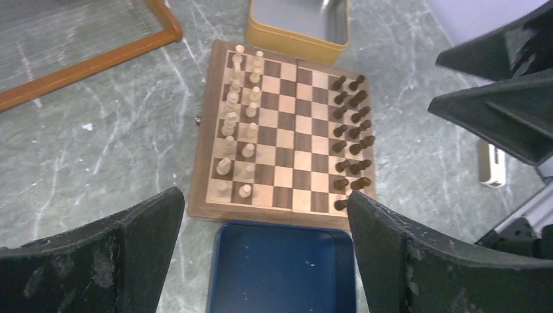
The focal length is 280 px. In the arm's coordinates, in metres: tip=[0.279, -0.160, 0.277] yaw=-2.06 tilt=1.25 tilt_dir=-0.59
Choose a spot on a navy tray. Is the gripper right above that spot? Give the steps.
Navy tray: at (283, 272)
Where the gripper would land: (221, 230)
Gap right in the picture ≈ 0.097 m
Gap up in the picture ≈ -0.050 m
Picture right, in the arm's axes = (cos(yaw), sin(yaw)) = (cos(-2.06), sin(-2.06)) = (-0.470, -0.883)
Picture up, in the arm's axes = (-sin(yaw), cos(yaw)) = (0.883, -0.470)
Move = gap right * picture right + gap up * picture up = 0.097 * (-0.470, -0.883) + (-0.050) * (0.883, -0.470) = (-0.090, -0.062) m
Goal = tip + move = (0.279, -0.160) + (-0.090, -0.062) = (0.189, -0.222) m
Length of the move = sqrt((-0.090)^2 + (-0.062)^2) = 0.109 m
Lined up (within 0.02 m)? 0.109 >= 0.02, so no
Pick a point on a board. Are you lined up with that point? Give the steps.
Board: at (294, 195)
Where the gripper would land: (221, 230)
Gap right in the picture ≈ 0.106 m
Gap up in the picture ≈ 0.056 m
Picture right, in the arm's axes = (cos(yaw), sin(yaw)) = (cos(-2.06), sin(-2.06)) = (-0.470, -0.883)
Picture up, in the arm's axes = (-sin(yaw), cos(yaw)) = (0.883, -0.470)
Move = gap right * picture right + gap up * picture up = 0.106 * (-0.470, -0.883) + 0.056 * (0.883, -0.470) = (0.000, -0.120) m
Goal = tip + move = (0.279, -0.160) + (0.000, -0.120) = (0.279, -0.280) m
Length of the move = sqrt(0.000^2 + (-0.120)^2) = 0.120 m
Lined up (within 0.02 m)? 0.120 >= 0.02, so no
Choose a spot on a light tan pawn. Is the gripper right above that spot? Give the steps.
Light tan pawn: at (256, 73)
Where the gripper would land: (221, 230)
Gap right in the picture ≈ 0.038 m
Gap up in the picture ≈ 0.243 m
Picture right, in the arm's axes = (cos(yaw), sin(yaw)) = (cos(-2.06), sin(-2.06)) = (-0.470, -0.883)
Picture up, in the arm's axes = (-sin(yaw), cos(yaw)) = (0.883, -0.470)
Move = gap right * picture right + gap up * picture up = 0.038 * (-0.470, -0.883) + 0.243 * (0.883, -0.470) = (0.197, -0.148) m
Goal = tip + move = (0.279, -0.160) + (0.197, -0.148) = (0.476, -0.308) m
Length of the move = sqrt(0.197^2 + (-0.148)^2) = 0.246 m
Lined up (within 0.02 m)? 0.246 >= 0.02, so no
